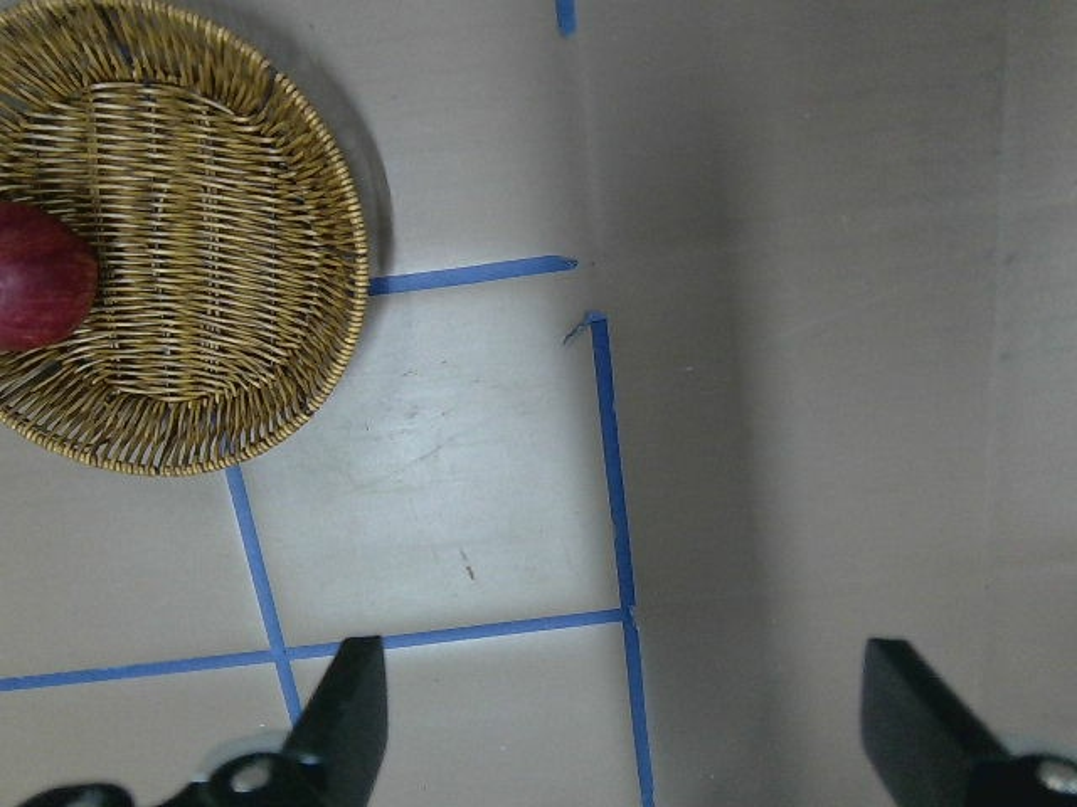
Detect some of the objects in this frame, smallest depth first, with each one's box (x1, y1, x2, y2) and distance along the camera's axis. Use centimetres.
1. red apple: [0, 202, 98, 351], 39.7 cm
2. wicker basket: [0, 0, 369, 476], 44.6 cm

